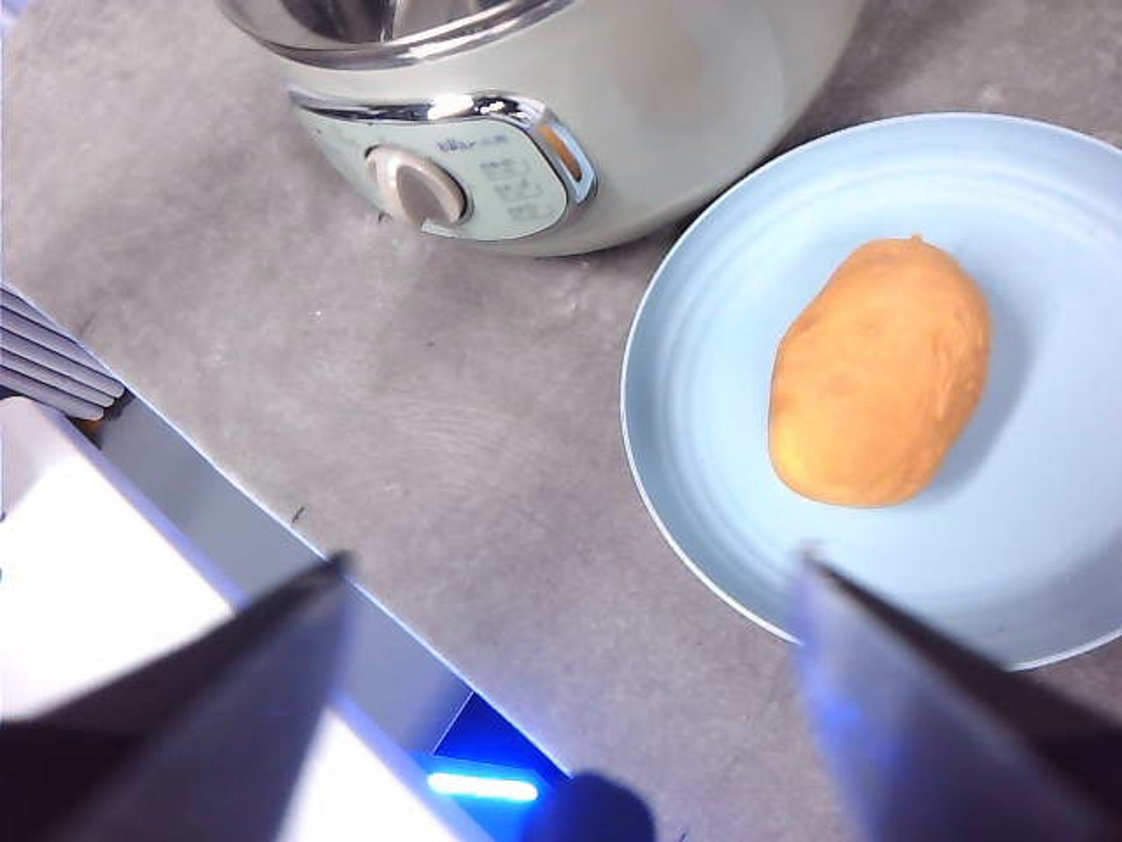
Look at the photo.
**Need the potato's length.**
8.8 centimeters.

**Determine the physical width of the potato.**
6.0 centimeters.

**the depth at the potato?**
23.4 centimeters.

